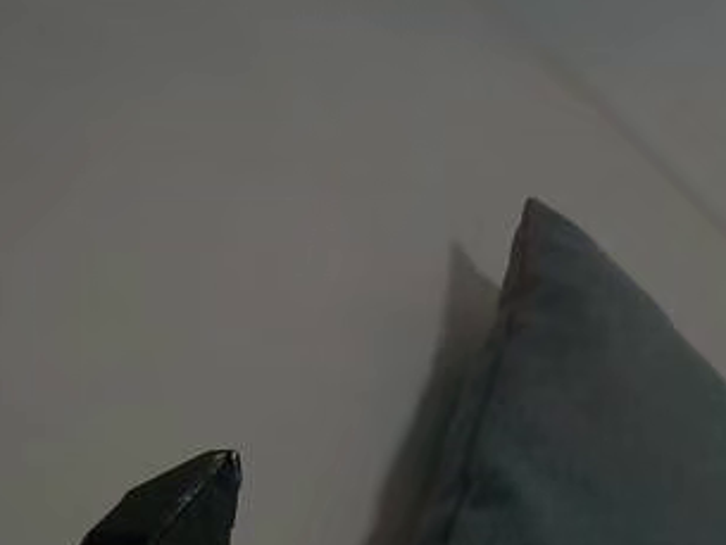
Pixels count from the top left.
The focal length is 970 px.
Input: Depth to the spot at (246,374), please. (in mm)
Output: 454 mm
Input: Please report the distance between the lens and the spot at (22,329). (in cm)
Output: 41.1 cm
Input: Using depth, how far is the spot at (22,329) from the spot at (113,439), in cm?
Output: 6.0 cm
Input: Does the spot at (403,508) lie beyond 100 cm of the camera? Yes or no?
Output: no
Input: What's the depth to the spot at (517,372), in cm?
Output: 41.9 cm
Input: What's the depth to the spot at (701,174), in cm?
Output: 94.4 cm
